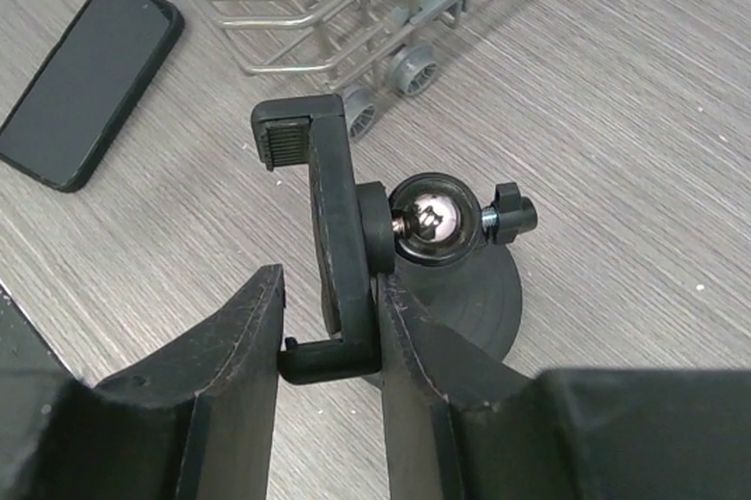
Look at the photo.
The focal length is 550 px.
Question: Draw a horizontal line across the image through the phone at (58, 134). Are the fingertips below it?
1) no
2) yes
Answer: 2) yes

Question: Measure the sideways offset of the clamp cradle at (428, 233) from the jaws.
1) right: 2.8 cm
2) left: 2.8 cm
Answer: 1) right: 2.8 cm

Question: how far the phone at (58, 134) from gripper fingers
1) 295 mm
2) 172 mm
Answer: 1) 295 mm

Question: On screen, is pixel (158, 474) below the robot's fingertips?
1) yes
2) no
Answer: 1) yes

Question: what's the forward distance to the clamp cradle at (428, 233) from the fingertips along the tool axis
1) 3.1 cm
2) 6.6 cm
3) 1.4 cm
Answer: 3) 1.4 cm

